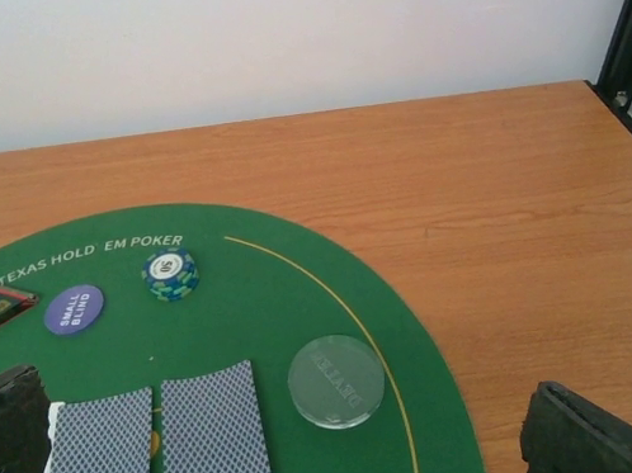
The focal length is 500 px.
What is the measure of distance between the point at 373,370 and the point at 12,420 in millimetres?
255

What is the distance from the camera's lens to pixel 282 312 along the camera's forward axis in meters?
0.363

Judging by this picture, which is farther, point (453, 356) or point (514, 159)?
point (514, 159)

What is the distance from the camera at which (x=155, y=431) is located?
305 mm

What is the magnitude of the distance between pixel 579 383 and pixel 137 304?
1.007ft

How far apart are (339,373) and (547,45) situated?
42.9 centimetres

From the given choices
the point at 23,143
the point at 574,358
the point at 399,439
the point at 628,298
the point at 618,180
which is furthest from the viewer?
the point at 23,143

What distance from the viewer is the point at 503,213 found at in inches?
16.28

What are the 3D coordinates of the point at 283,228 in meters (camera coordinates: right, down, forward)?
(-0.028, -0.007, 0.423)

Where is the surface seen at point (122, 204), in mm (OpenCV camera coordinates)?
(-188, -31, 471)

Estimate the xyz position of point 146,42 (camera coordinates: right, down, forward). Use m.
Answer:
(-0.176, -0.201, 0.498)

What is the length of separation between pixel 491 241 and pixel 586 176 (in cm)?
11.6

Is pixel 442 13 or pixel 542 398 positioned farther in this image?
pixel 442 13

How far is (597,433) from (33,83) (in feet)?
1.967

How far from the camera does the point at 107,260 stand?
16.39 inches

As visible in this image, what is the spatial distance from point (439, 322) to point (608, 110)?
31.1cm

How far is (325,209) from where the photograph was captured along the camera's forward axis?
0.437 metres

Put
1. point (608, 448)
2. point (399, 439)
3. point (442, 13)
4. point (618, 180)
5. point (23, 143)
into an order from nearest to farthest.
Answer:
point (608, 448) < point (399, 439) < point (618, 180) < point (442, 13) < point (23, 143)

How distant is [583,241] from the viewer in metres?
0.386

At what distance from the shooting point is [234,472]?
28.4 cm

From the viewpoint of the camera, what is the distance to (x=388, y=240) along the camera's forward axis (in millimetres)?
405

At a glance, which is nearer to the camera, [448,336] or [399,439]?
[399,439]

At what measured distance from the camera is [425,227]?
0.410 m
